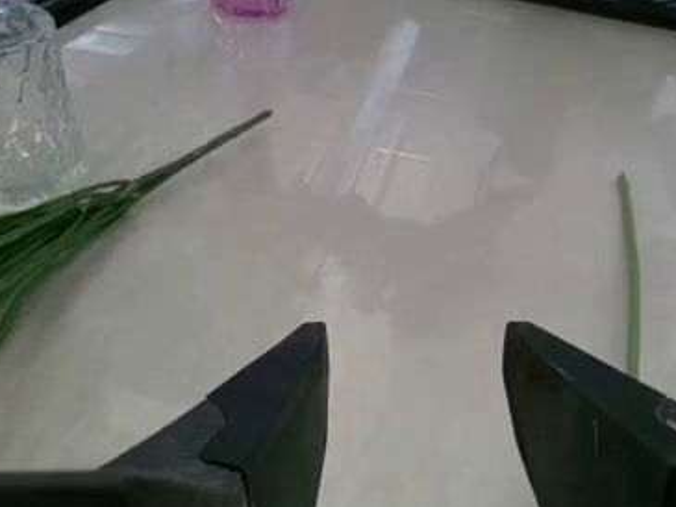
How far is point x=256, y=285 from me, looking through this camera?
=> 275mm
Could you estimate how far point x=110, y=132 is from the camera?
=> 357mm
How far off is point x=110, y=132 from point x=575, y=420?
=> 338mm
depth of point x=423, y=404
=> 235mm
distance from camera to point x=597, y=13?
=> 578mm
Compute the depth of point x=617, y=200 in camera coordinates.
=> 347mm
